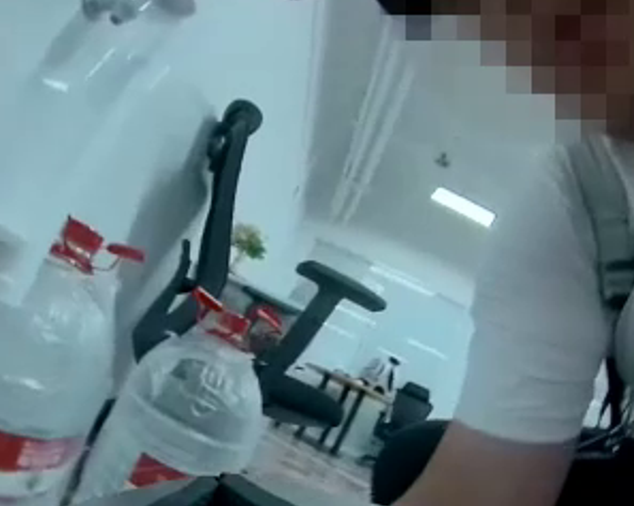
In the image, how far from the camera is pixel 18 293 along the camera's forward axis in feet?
0.628

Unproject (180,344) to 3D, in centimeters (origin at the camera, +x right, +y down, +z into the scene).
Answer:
(-21.3, 14.5, 46.3)

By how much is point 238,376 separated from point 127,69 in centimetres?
44.1

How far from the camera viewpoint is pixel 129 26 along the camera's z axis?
224 mm

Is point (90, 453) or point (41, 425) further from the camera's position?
point (90, 453)

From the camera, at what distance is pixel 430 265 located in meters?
4.482

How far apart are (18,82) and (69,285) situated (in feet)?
0.858

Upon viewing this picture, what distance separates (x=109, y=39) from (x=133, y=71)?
40 millimetres

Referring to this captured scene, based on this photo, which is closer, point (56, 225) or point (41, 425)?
point (56, 225)

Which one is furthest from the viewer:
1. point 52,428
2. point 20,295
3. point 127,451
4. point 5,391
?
point 127,451

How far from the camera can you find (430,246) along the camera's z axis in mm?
4538

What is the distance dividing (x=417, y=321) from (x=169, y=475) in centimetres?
414.8

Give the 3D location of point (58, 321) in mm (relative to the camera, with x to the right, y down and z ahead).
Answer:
(-304, 74, 296)

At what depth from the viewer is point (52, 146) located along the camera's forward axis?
196mm

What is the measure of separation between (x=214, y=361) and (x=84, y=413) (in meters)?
0.214

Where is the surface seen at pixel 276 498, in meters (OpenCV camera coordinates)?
(-0.008, 0.070, 0.076)

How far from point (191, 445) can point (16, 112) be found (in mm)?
464

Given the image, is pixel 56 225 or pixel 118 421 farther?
pixel 118 421

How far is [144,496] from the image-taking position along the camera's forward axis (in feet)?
0.216

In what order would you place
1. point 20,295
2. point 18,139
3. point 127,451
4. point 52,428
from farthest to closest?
1. point 127,451
2. point 52,428
3. point 20,295
4. point 18,139

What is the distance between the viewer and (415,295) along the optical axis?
4.305 meters

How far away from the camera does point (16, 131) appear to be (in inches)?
6.40

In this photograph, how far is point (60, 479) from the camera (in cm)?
30.5
